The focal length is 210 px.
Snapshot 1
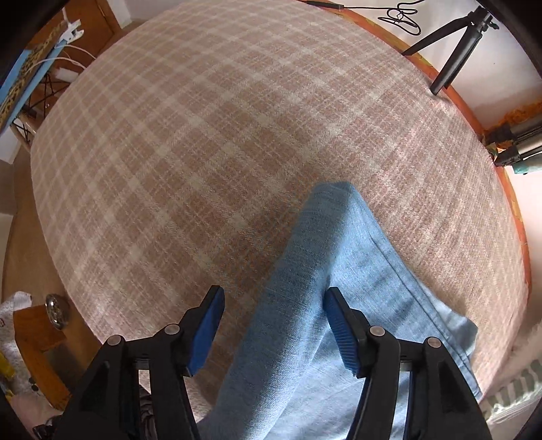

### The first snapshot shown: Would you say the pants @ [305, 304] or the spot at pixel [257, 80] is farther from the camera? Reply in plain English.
That would be the spot at pixel [257, 80].

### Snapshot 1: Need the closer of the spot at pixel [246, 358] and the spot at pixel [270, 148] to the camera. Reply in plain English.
The spot at pixel [246, 358] is nearer.

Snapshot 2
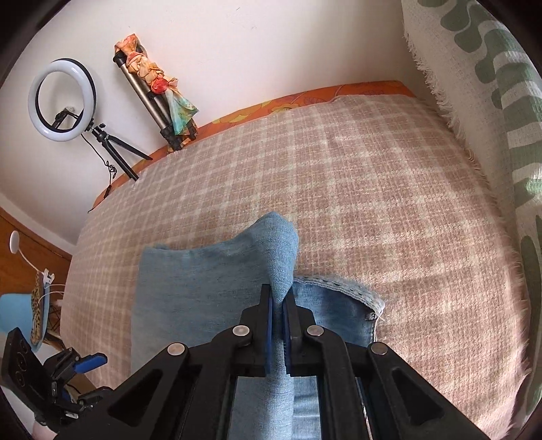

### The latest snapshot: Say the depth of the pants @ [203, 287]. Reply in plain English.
The camera is 17.5 cm from the pants @ [203, 287].

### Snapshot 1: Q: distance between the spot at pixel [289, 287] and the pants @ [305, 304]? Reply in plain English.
Around 1.3 cm, point to point.

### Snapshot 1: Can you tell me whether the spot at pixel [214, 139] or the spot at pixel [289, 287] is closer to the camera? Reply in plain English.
The spot at pixel [289, 287] is the nearer one.

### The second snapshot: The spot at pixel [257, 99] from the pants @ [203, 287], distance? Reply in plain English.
About 41.7 cm.

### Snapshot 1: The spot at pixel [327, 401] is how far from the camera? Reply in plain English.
The camera is 14.8 cm from the spot at pixel [327, 401].

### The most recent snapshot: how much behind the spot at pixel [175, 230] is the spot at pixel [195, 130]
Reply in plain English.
13.1 cm farther.

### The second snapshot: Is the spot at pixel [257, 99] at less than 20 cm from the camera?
No

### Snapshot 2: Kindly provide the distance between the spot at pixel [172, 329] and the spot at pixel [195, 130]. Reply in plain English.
Roughly 43.1 cm in a straight line.

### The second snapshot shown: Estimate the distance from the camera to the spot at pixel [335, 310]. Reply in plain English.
14.3 cm.

